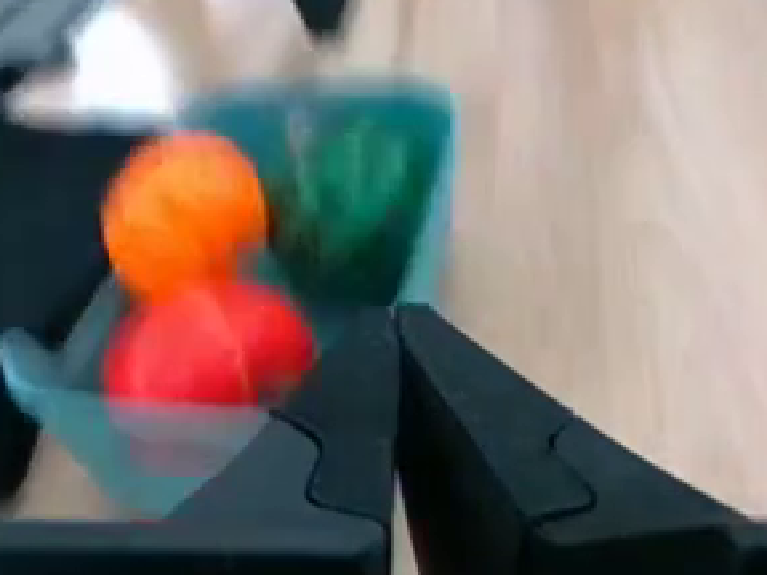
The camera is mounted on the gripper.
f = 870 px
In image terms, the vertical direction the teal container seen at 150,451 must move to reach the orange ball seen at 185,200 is up.
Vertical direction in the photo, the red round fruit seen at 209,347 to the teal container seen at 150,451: down.
